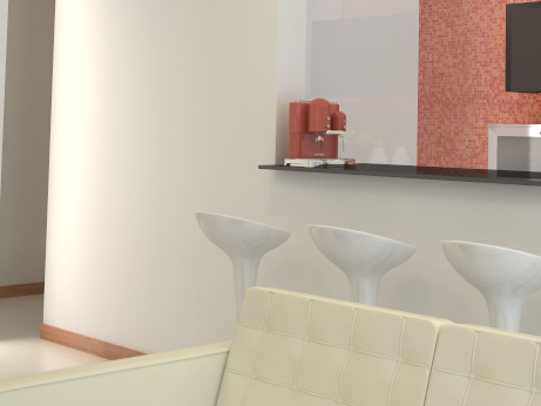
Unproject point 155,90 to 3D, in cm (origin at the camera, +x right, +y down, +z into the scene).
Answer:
(-67, -65, 615)

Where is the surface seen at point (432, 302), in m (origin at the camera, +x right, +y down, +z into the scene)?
(0.70, 0.43, 4.53)

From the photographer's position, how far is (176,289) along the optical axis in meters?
6.02

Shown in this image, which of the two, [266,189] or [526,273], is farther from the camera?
[266,189]

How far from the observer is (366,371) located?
277cm

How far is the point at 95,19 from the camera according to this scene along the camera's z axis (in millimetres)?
6654

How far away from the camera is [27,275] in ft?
29.4

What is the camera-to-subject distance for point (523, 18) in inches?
291

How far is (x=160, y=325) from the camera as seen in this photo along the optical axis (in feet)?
20.2

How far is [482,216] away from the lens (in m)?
4.29

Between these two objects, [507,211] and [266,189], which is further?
[266,189]

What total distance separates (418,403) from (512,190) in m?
1.74

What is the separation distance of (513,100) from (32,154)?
13.0 ft

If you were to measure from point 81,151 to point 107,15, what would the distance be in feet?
2.91

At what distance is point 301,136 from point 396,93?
118 centimetres

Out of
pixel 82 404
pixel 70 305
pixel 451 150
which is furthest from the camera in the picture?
pixel 451 150

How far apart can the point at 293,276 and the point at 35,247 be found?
4.25 metres

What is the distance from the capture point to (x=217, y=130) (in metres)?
5.69

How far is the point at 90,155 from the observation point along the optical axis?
22.0ft

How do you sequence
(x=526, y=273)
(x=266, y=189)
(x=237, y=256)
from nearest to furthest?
(x=526, y=273), (x=237, y=256), (x=266, y=189)

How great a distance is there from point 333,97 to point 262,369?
9.57 ft

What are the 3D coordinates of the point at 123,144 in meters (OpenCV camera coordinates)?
(-0.88, -0.36, 6.42)
